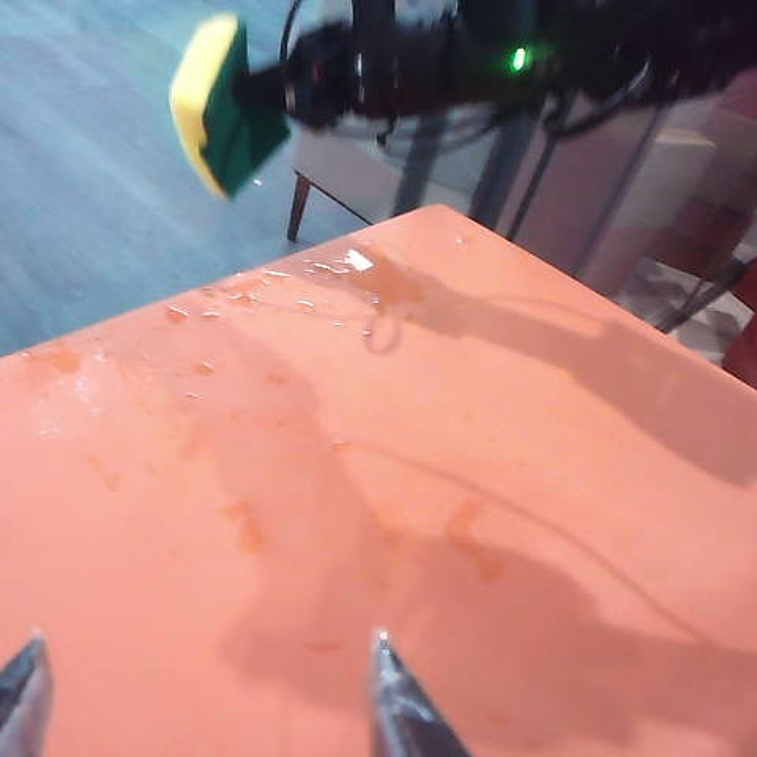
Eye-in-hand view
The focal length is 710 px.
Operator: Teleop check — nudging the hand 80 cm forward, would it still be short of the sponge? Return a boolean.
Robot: False
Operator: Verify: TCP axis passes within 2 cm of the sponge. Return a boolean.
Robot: False
